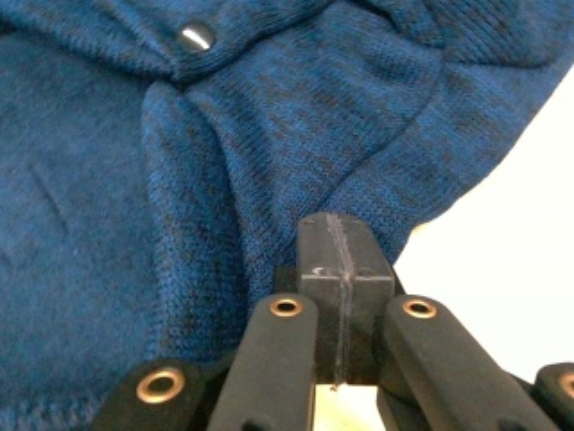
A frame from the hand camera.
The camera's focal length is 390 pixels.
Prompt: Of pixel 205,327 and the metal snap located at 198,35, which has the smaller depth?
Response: pixel 205,327

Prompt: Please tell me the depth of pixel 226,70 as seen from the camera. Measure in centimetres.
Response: 14.7

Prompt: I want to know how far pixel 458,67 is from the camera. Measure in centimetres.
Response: 13.6

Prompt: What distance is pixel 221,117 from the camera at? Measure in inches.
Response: 5.2

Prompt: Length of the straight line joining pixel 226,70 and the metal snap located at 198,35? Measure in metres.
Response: 0.016

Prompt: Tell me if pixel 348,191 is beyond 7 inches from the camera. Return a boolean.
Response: False

